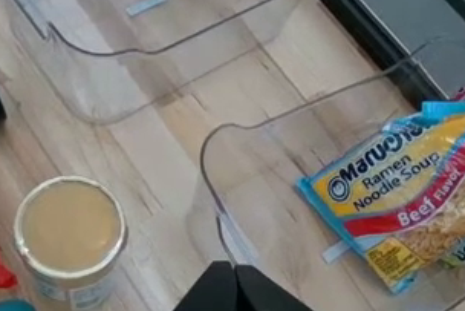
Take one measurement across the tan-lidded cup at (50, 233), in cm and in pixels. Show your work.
Real span ~ 5.8 cm
Edge pixels: (13, 220), (119, 257)
Span in the image = sqrt((119 - 13)**2 + (257 - 220)**2) = 112 px
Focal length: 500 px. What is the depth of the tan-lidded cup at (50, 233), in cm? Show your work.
Depth = focal length * real span / span in the image = 500 * 5.8 / 112 = 25.9 cm
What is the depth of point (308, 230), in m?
0.417
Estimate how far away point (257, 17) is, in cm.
41.5
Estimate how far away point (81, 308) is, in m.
0.340
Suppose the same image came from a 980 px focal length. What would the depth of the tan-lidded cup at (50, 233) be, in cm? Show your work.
Depth = focal length * real span / span in the image = 980 * 5.8 / 112 = 50.8 cm
